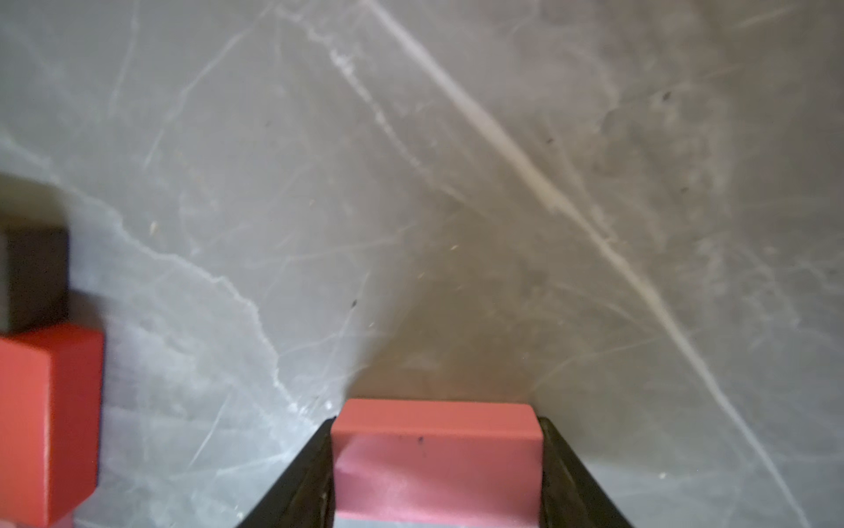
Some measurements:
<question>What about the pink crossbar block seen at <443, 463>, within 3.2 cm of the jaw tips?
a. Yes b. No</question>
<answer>a. Yes</answer>
